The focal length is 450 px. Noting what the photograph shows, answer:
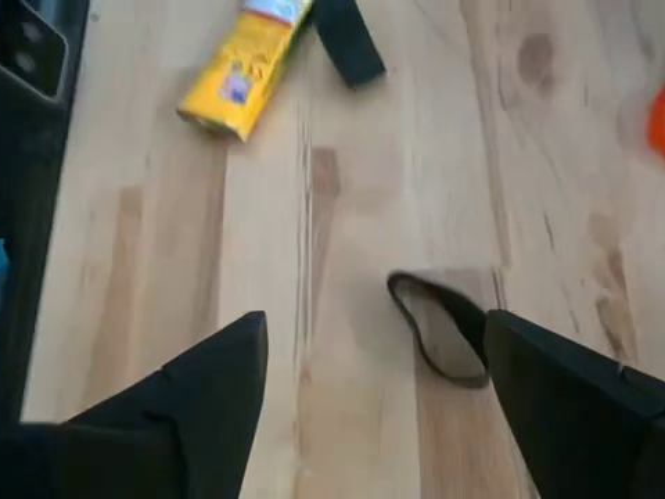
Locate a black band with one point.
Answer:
(439, 331)

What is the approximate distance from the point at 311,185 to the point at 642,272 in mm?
148

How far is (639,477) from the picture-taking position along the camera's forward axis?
59mm

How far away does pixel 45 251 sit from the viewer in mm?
233

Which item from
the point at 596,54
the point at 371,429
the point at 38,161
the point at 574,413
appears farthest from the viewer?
the point at 38,161

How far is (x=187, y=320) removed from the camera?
21.0cm

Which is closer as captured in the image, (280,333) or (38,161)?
(280,333)

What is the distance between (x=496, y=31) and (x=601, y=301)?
0.139 m

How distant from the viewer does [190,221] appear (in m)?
0.223

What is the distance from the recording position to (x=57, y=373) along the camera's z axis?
0.214 metres

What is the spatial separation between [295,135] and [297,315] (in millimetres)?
90

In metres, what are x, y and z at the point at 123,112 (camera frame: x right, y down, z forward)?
(-0.114, -0.075, 0.247)

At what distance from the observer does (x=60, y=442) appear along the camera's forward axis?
3.7 cm

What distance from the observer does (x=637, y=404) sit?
0.202ft

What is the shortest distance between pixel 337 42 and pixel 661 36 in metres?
0.152

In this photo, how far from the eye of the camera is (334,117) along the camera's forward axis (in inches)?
8.82

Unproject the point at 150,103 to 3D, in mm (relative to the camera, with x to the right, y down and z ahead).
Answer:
(-99, -80, 246)

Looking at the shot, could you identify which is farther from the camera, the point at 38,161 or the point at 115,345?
the point at 38,161
